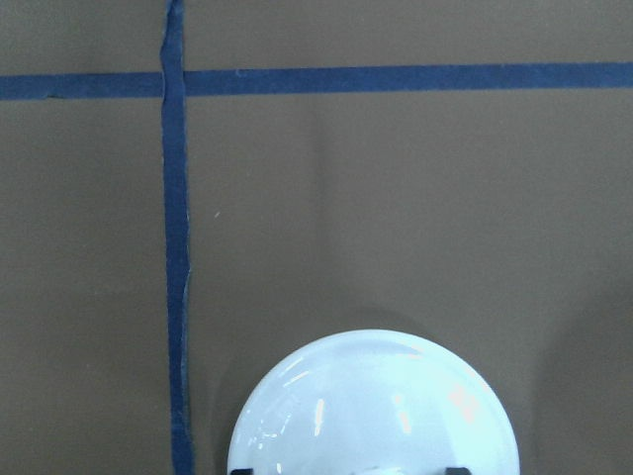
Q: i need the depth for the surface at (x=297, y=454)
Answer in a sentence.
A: The picture puts the surface at (x=297, y=454) at a depth of 177 mm.
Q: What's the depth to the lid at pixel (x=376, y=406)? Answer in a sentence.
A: From where the picture was taken, the lid at pixel (x=376, y=406) is about 176 mm away.
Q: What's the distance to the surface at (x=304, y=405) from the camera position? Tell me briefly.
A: The depth of the surface at (x=304, y=405) is 177 mm.
